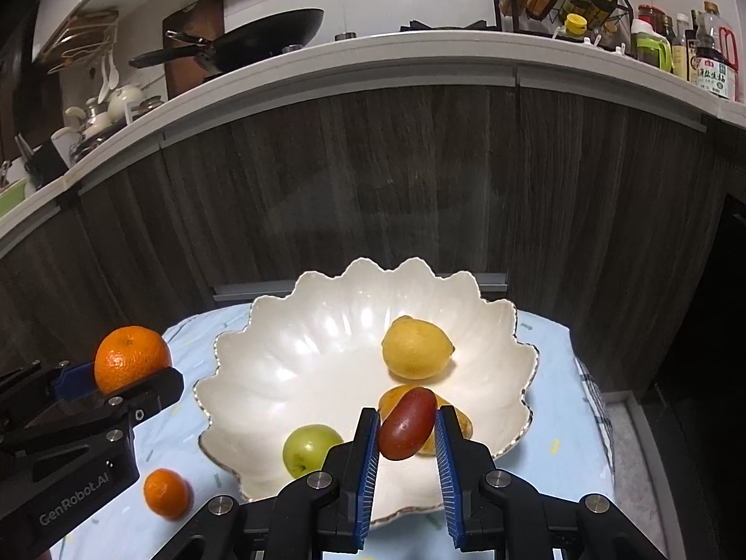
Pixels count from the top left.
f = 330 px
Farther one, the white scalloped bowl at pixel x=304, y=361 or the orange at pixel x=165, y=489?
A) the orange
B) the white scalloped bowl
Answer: B
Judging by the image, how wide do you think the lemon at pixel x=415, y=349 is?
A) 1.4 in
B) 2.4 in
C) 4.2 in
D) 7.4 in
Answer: B
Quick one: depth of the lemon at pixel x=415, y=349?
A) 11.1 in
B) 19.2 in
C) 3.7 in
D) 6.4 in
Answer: A
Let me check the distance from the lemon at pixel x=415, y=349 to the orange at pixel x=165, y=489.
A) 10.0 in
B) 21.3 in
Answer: A
